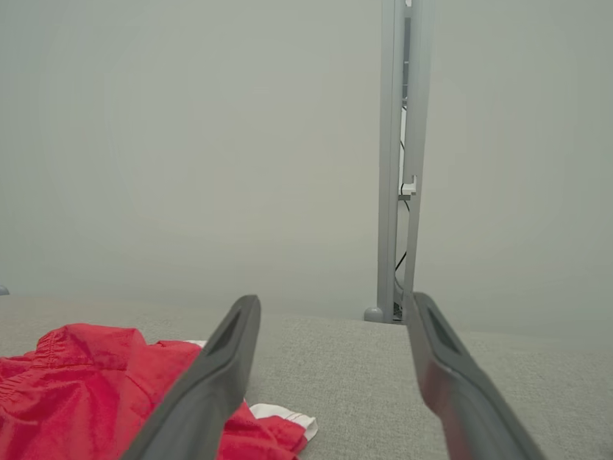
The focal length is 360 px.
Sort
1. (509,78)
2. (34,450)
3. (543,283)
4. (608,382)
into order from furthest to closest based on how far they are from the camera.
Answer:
(543,283) > (509,78) > (608,382) > (34,450)

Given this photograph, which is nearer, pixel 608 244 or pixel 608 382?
pixel 608 382

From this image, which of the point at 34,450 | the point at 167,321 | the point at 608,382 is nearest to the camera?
the point at 34,450

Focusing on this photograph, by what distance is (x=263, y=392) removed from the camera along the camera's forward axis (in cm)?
29.8

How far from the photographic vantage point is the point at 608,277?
0.583m

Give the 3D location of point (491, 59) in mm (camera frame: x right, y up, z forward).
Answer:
(280, 258, 561)

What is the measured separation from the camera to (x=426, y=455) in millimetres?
226

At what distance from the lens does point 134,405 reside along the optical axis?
205 millimetres

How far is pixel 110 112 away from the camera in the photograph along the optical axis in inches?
29.09

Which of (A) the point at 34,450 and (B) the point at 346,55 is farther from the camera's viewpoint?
(B) the point at 346,55

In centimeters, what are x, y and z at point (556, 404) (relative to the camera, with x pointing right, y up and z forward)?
(20.4, -14.1, 26.7)

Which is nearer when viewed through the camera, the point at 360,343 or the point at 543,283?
the point at 360,343

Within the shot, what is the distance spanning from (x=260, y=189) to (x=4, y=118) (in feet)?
1.865

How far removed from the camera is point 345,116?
0.636m

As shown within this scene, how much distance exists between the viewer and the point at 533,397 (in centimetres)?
27.8

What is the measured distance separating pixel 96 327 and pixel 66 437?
0.285ft

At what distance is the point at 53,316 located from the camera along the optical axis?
478 mm

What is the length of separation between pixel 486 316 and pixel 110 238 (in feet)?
2.637

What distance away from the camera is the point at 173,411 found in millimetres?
66

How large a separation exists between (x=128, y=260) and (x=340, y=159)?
0.525 meters

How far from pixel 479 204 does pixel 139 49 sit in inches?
25.77

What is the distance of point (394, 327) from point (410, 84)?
0.399m

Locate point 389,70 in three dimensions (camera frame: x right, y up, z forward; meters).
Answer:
(0.133, 0.253, 0.603)
